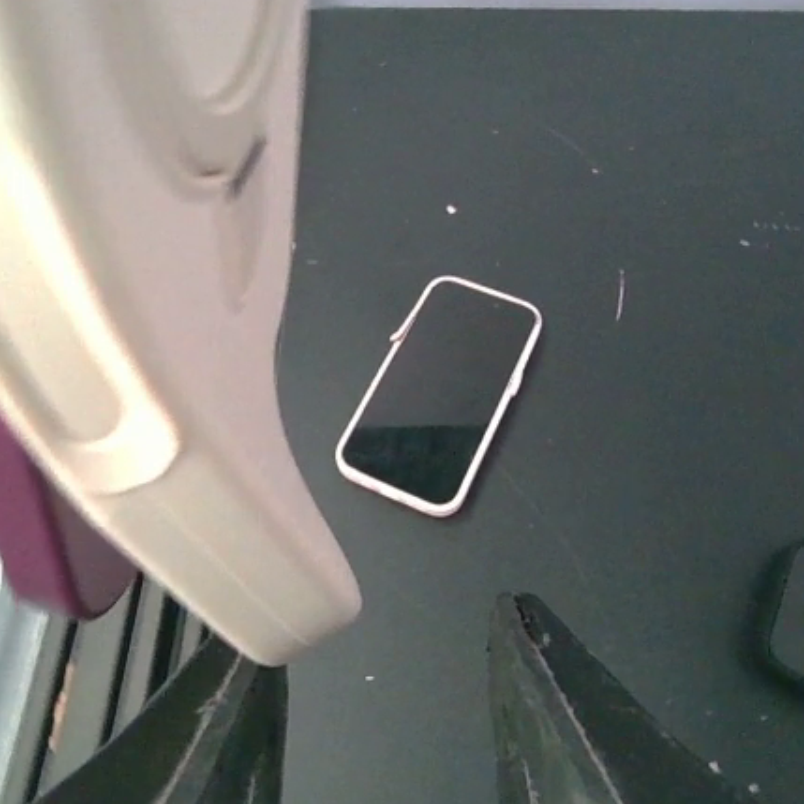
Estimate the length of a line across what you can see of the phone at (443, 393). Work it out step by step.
Actual span ≈ 7.8 cm
Edges: (383, 364), (499, 420)
Span in pixels = √((499 − 383)² + (420 − 364)²) = 129 px
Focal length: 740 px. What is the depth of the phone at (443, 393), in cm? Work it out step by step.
Depth = focal length × actual span / span in pixels = 740 × 7.8 / 129 = 44.7 cm
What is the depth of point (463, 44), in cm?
62.2
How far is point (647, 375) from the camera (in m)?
0.444
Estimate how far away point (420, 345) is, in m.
0.458
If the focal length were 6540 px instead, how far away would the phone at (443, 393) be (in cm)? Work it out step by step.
Depth = focal length × actual span / span in pixels = 6540 × 7.8 / 129 = 395.4 cm
